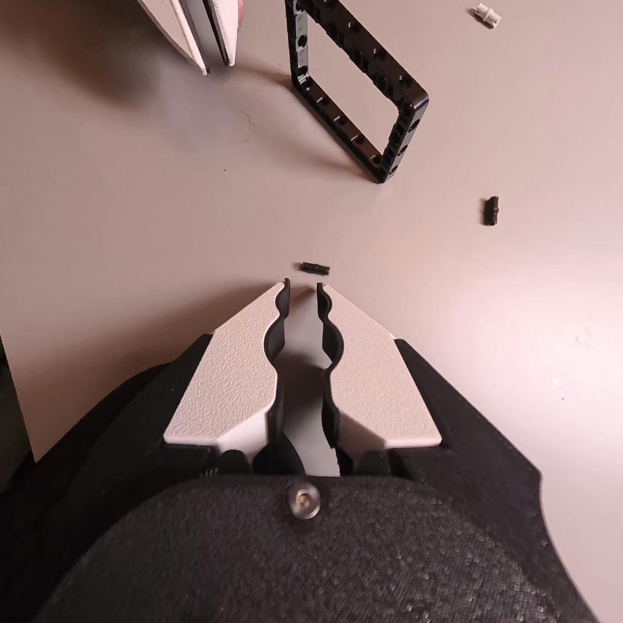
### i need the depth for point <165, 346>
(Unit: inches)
Approx. 6 in.

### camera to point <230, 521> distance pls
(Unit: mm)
Approx. 47 mm.

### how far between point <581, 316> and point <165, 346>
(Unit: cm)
Approx. 24 cm.

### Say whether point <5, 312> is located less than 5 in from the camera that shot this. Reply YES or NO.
NO.

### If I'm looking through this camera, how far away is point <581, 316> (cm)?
Approx. 16 cm.

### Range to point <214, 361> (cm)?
Approx. 8 cm.

